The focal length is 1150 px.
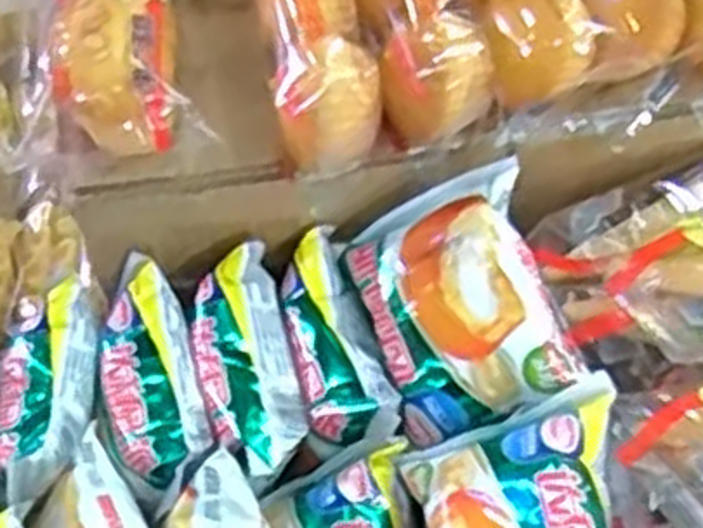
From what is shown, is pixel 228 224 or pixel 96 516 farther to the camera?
pixel 228 224

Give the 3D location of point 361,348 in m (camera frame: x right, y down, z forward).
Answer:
(0.004, 0.032, 0.441)

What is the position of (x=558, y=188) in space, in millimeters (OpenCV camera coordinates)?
(82, -30, 463)

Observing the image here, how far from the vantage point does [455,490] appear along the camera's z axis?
385 millimetres

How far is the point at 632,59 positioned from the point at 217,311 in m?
0.18

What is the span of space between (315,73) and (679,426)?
0.17 metres

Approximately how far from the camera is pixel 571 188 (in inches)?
18.26

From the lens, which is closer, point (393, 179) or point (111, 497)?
point (111, 497)

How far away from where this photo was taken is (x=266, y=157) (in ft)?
1.42

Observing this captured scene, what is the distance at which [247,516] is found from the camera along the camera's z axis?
15.81 inches

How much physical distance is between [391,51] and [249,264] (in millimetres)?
99

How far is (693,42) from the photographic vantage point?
0.44 metres

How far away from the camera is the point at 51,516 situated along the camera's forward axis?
40.3 cm

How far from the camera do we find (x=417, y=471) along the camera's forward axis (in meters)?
0.40

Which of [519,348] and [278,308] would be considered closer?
[519,348]

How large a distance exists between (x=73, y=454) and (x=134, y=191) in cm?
10.1

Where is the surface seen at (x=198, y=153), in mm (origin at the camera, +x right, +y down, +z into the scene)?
(-58, -42, 431)

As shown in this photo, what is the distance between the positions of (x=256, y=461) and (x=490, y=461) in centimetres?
8.2

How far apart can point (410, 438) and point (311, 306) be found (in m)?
0.07

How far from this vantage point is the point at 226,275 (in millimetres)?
445

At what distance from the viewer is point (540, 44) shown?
0.43 m
